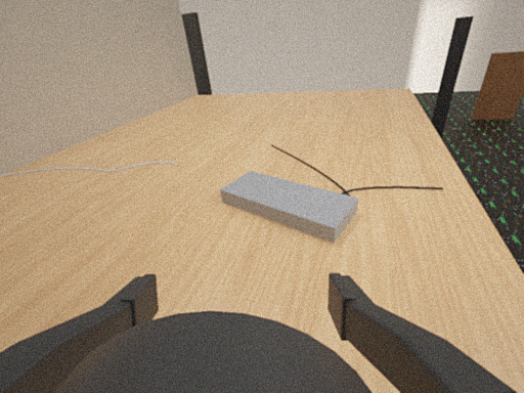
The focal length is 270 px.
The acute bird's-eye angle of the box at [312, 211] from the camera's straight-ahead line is 50°.
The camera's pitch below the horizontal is 31°.
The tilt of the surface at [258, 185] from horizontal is 0°.
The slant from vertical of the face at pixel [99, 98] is 0°.
